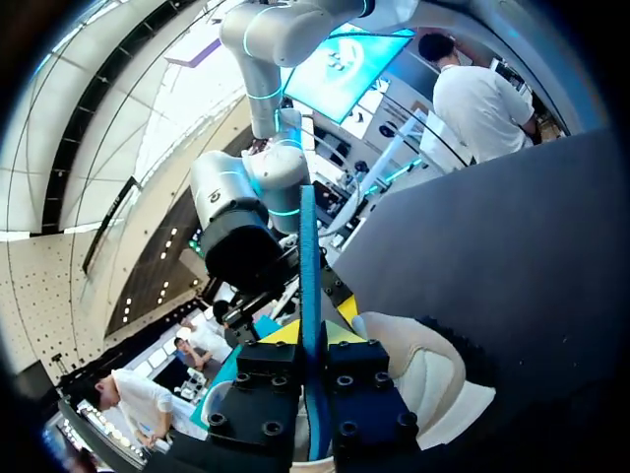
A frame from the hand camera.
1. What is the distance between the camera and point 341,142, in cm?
493 cm.
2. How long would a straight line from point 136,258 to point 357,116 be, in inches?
273 in.
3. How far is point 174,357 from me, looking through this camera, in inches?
189 in.
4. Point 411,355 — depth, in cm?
9 cm.
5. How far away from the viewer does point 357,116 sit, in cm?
366 cm.
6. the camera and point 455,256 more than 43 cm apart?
No.
